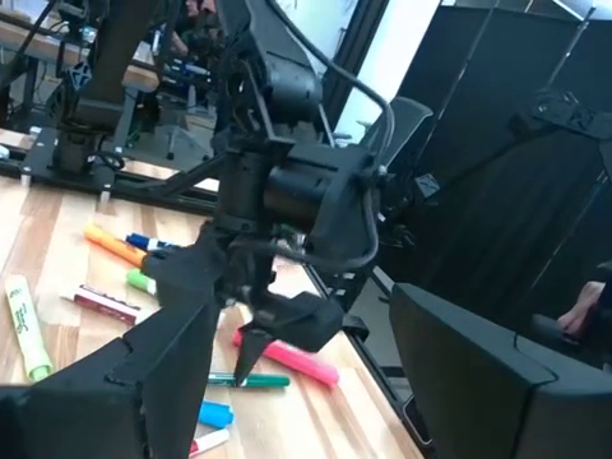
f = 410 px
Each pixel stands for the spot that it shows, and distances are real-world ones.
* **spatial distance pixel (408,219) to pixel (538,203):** 160.5 centimeters
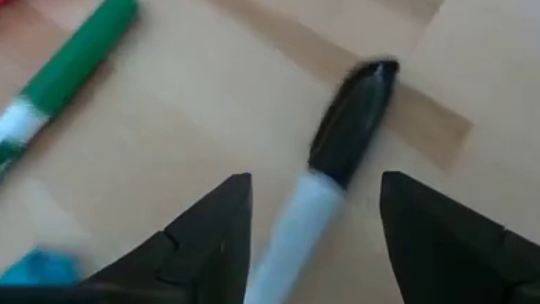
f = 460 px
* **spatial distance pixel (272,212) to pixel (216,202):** 4.0 centimeters
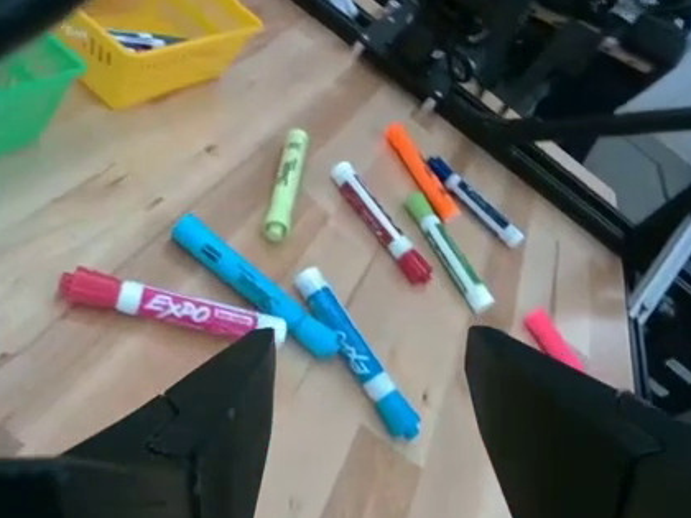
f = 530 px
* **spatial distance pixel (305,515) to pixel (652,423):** 23.0 centimeters
